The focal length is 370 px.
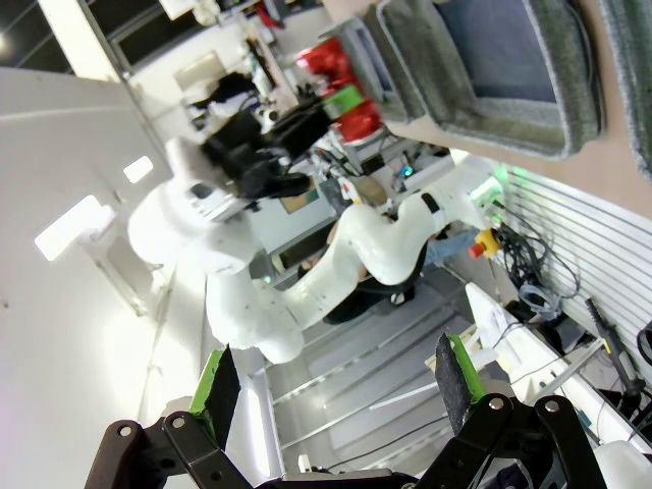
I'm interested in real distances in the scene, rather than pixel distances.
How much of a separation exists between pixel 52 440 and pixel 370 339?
11.321ft

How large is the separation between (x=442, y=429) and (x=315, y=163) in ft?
8.281

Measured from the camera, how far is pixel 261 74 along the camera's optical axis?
6.859 feet

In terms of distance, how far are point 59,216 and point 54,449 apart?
1633 millimetres

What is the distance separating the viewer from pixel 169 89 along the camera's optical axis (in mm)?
5070

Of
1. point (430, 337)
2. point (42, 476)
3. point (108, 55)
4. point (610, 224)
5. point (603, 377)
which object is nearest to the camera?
point (610, 224)

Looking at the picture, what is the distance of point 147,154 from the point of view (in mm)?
4583

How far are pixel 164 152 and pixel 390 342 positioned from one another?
433.9 cm

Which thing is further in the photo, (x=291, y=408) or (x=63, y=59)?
(x=63, y=59)

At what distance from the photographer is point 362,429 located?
3.239m

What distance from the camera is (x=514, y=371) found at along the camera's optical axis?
1.047 metres

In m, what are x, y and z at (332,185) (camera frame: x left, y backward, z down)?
(-0.057, -2.766, -0.501)

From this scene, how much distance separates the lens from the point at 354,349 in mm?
4135

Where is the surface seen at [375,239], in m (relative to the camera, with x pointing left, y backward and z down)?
(-0.112, -0.824, -0.029)

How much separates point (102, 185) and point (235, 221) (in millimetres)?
3236

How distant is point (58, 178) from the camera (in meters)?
2.316

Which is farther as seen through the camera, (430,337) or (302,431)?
(430,337)

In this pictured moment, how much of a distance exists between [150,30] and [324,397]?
572.7 centimetres

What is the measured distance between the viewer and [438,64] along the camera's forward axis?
508 millimetres

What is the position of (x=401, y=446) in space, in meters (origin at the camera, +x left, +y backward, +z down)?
(-0.679, -2.951, 1.712)

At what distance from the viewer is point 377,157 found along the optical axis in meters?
2.365

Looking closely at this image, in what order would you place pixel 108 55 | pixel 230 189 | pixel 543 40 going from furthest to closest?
pixel 108 55 → pixel 230 189 → pixel 543 40

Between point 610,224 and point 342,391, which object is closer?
point 610,224
